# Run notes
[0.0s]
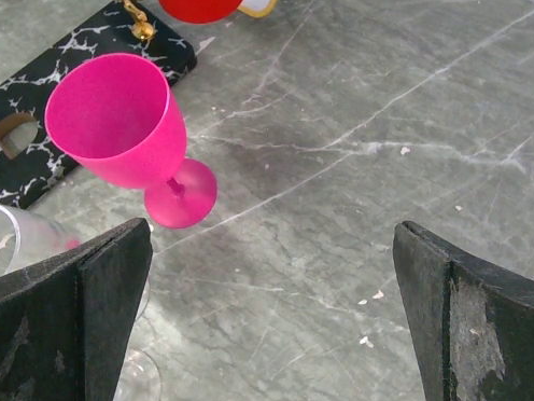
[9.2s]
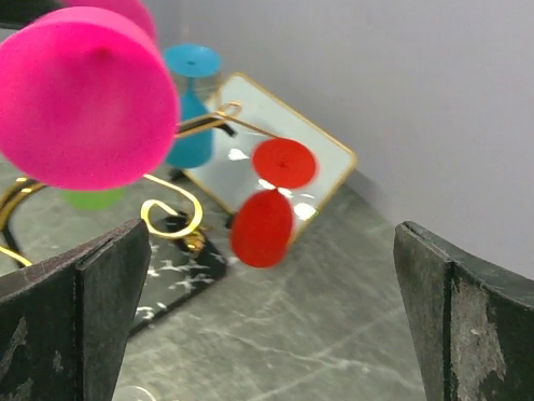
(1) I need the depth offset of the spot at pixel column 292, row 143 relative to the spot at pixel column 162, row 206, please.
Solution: -0.262 m.
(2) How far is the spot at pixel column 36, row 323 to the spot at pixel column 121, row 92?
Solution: 0.133 m.
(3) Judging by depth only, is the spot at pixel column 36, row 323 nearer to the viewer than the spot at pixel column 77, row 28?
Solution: Yes.
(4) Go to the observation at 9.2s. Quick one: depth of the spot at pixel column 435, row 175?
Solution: 0.679 m.
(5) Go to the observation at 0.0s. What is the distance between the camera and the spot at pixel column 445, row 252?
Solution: 0.108 m.
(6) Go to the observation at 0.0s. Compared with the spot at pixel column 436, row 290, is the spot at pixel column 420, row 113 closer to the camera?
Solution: No.
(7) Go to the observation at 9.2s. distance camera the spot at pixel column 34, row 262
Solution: 0.656 m.
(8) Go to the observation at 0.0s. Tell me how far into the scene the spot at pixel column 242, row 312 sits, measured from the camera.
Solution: 0.388 m.
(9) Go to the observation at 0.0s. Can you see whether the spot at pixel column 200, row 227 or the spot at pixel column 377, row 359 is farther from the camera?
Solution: The spot at pixel column 200, row 227.
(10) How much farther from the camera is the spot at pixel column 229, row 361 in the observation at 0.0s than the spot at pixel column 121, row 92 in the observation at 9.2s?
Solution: 0.183 m.
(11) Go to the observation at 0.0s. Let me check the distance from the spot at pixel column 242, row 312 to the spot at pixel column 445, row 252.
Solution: 0.300 m.
